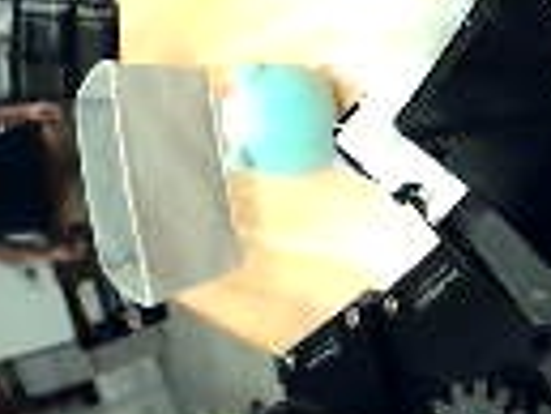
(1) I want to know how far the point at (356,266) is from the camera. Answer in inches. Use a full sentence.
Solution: Seen from the camera, the point at (356,266) lies at a depth of 15.1 inches.
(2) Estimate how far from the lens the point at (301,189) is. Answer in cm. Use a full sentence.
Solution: From the viewpoint of this photo, the point at (301,189) is 40.5 centimeters away.
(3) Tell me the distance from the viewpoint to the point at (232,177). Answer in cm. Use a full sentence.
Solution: In camera coordinates, the point at (232,177) has a depth of 49.2 centimeters.
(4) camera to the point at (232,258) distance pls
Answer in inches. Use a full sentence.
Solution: Measured from the camera, the point at (232,258) is 20.2 inches away.
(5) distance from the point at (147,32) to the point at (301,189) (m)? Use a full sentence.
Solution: The distance of the point at (147,32) from the point at (301,189) is about 0.494 meters.
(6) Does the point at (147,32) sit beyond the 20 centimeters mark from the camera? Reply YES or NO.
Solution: YES
